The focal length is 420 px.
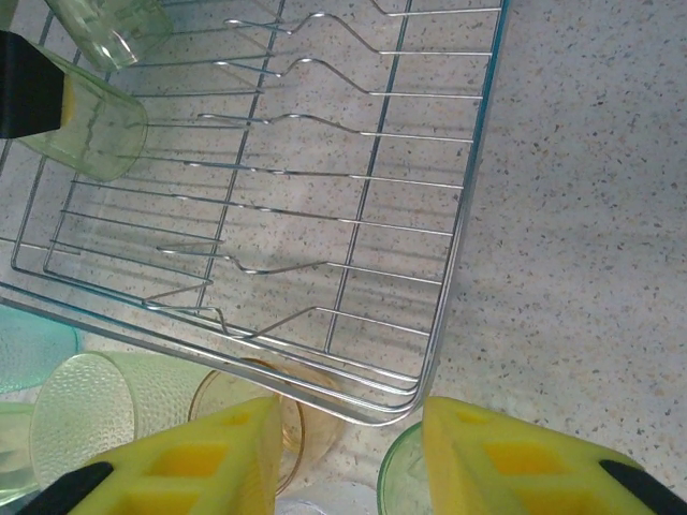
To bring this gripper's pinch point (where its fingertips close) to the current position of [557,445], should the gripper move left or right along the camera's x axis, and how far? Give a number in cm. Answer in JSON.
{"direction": "right", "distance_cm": 3.3}

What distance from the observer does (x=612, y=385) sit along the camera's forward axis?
0.226m

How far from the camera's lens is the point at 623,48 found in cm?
25.7

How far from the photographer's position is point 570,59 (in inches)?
10.54

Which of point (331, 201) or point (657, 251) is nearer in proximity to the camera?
point (657, 251)

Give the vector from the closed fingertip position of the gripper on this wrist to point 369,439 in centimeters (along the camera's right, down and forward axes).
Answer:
(1.5, 8.0, 17.7)

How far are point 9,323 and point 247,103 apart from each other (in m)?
0.261

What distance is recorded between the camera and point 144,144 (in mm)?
406

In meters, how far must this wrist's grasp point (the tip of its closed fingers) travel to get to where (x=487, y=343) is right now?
0.183

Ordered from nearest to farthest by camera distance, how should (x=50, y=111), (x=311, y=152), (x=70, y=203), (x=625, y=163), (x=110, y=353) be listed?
(x=110, y=353), (x=625, y=163), (x=50, y=111), (x=311, y=152), (x=70, y=203)

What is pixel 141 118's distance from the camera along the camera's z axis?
396mm

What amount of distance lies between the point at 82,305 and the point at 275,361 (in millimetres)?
221

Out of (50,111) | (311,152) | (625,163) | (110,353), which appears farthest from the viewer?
(311,152)

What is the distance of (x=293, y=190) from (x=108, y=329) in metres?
0.210

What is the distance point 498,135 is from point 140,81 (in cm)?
36.1

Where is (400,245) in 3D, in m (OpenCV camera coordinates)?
(0.038, -0.011, 0.288)

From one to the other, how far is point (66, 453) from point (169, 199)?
0.227 meters

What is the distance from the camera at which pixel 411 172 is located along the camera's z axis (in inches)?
11.62

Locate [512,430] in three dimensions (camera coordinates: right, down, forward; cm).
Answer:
(2.9, 2.9, 7.2)

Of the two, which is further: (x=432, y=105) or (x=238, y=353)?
(x=238, y=353)

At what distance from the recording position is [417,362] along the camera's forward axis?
0.269 meters

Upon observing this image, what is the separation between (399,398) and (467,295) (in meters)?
0.079

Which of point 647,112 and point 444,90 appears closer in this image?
point 647,112

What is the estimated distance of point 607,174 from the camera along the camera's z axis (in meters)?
0.247

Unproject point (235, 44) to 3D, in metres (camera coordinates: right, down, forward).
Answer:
(-0.101, -0.201, 0.385)

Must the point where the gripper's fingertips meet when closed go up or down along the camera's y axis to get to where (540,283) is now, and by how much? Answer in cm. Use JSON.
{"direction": "up", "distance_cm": 2.1}

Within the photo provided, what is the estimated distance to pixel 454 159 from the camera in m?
0.285
